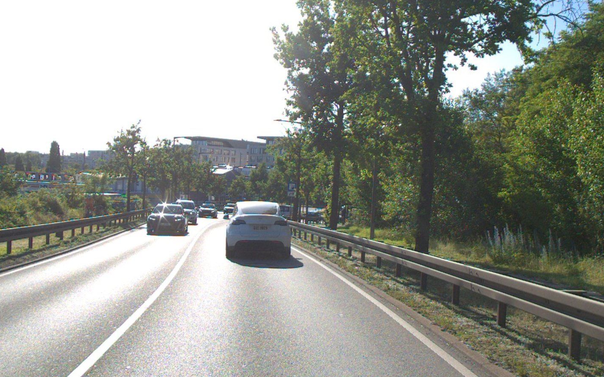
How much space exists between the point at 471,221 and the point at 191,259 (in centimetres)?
1446

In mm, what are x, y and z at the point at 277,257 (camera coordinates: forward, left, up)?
(20236, 723, -1946)

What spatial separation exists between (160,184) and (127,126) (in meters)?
24.8

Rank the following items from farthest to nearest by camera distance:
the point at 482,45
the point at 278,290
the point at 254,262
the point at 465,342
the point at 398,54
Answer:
the point at 254,262 > the point at 398,54 > the point at 482,45 > the point at 278,290 > the point at 465,342

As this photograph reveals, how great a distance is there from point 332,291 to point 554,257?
10.2 metres

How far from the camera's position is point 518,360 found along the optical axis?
6587 mm

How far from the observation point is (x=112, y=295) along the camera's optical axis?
37.6 ft

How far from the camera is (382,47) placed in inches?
602

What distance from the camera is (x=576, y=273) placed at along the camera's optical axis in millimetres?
17524

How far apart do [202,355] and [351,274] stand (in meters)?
8.46

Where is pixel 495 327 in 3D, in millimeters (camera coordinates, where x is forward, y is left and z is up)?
(8501, -2390, -1632)

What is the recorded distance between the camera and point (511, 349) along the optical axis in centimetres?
716

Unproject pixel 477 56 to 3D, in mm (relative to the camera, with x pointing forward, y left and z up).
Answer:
(15453, -3893, 2809)

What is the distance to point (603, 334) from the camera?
565 centimetres

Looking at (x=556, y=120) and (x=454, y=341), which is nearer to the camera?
(x=454, y=341)

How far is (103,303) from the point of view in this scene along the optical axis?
10.4 meters

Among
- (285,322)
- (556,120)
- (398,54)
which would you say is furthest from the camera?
(556,120)

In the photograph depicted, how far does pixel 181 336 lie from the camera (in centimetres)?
808

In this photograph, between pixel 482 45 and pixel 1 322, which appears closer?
pixel 1 322

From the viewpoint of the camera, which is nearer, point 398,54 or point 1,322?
point 1,322

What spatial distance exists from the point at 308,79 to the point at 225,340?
66.9ft

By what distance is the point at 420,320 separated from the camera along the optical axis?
30.3 feet

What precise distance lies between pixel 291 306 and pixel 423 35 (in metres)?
6.56
